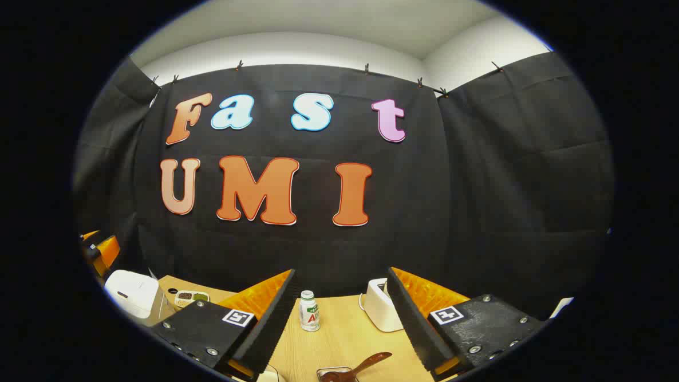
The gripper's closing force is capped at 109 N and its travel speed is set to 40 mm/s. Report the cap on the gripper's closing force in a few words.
It is 109 N.
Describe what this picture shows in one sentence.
A two-jawed gripper reaches over a wooden table with a small bottle, a brown spoon and white appliances on it, in front of a black curtain decorated with colourful letters.
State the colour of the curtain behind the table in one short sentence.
The curtain is black.
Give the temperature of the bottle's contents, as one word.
Unknown
Estimate how far from the lens the surface at (246, 259) is. Report lengths in cm. Answer in a sentence.
I'd estimate 71.4 cm.
Less than 26 cm from the camera: is that where the toaster near (380, 312) is? Reply YES or NO.
NO
